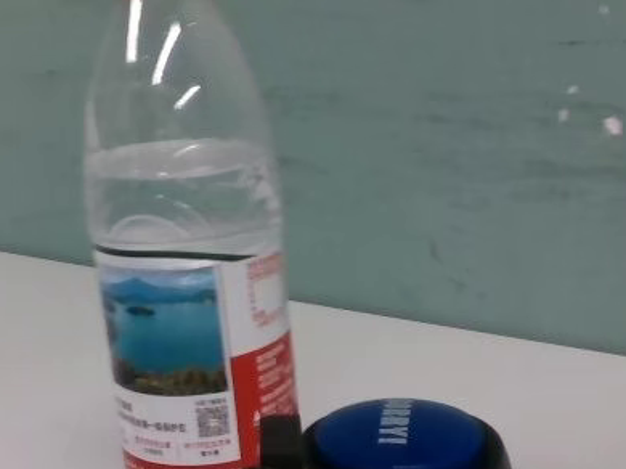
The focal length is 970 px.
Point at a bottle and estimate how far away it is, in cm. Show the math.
Position in the image: (182, 188)
Edges: (94, 257), (279, 235)
Span in pixels = sqrt((279 - 94)^2 + (257 - 235)^2) = 186 px
Real span ≈ 6.0 cm
Depth = focal length * real span / span in pixels = 970 * 6.0 / 186 = 31.3 cm
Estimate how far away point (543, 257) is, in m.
0.550
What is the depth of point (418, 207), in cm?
59.4
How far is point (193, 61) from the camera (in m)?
0.296
